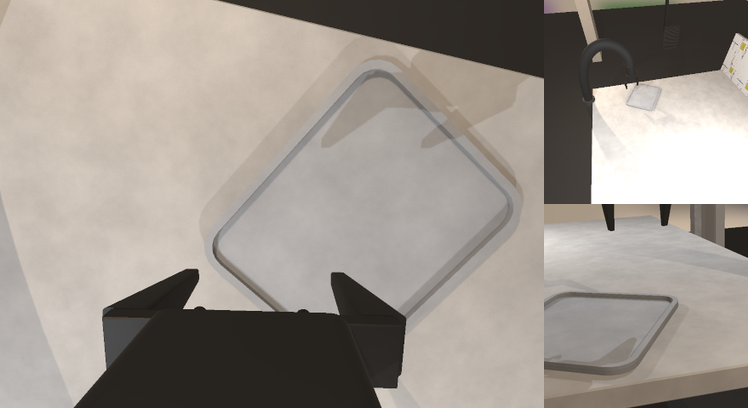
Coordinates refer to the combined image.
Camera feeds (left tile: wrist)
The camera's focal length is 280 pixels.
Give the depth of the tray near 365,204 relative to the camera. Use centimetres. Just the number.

27.3

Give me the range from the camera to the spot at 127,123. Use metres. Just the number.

0.271

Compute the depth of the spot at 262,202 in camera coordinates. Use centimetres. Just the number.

27.6

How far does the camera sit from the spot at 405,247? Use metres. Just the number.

0.278

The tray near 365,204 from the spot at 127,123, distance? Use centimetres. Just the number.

24.7

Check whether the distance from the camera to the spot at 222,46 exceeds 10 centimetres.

yep

